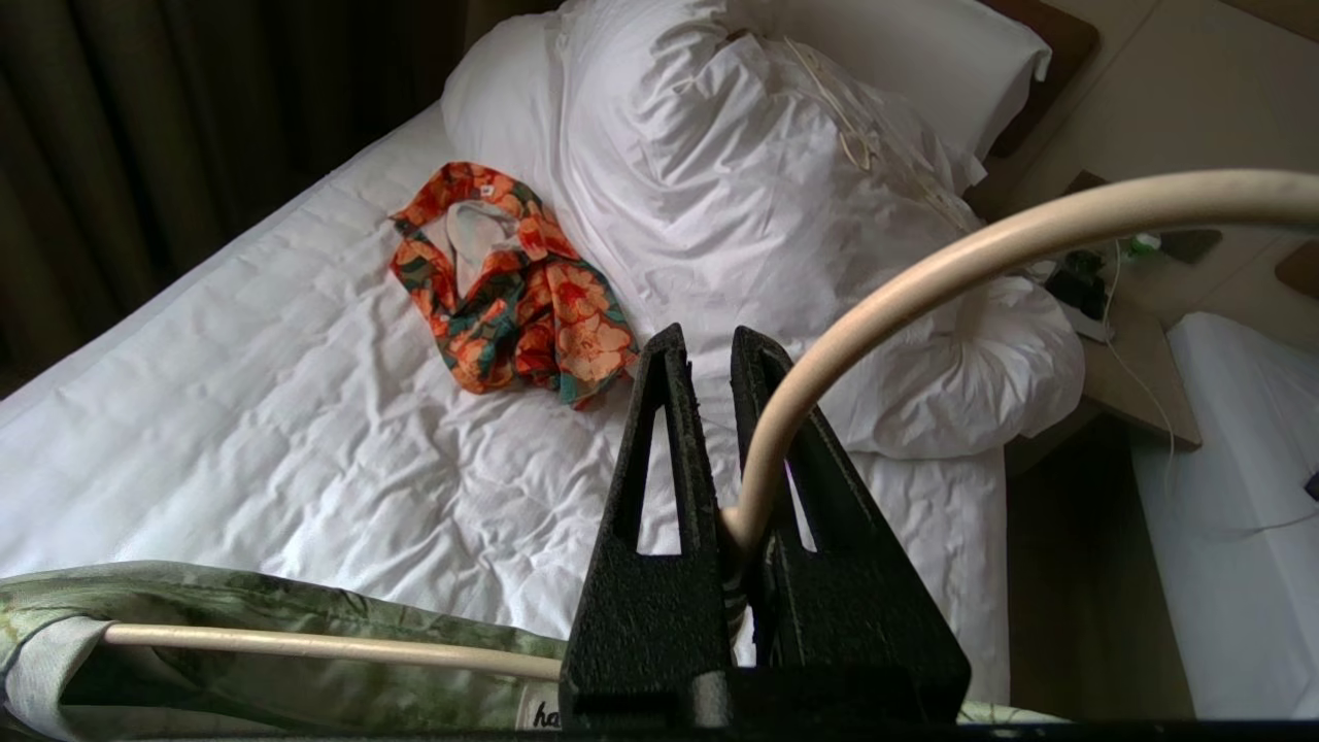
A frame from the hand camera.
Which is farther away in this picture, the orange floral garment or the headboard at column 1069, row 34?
headboard
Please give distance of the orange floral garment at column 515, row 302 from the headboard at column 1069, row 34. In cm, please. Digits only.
119.8
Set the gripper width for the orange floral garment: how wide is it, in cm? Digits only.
22.3
